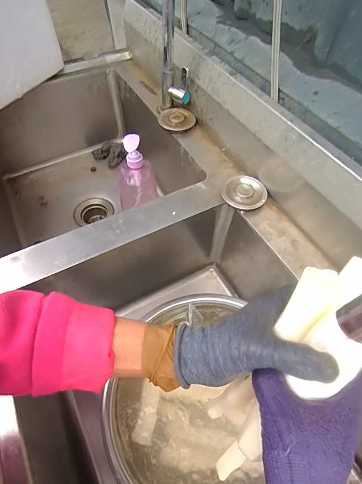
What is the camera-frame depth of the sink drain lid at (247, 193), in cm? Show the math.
Opposite edges: (221, 193), (268, 193)
True size parallel to the image plane: about 8.8 cm
Apparent size = 268 - 221 = 47 px
Focal length: about 290 px
Distance = focal length * true size / apparent size = 290 * 8.8 / 47 = 54.3 cm
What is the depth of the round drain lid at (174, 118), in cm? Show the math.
Opposite edges: (157, 119), (196, 119)
True size parallel to the image plane: about 8.9 cm
Apparent size = 196 - 157 = 39 px
Distance = focal length * true size / apparent size = 290 * 8.9 / 39 = 66.2 cm
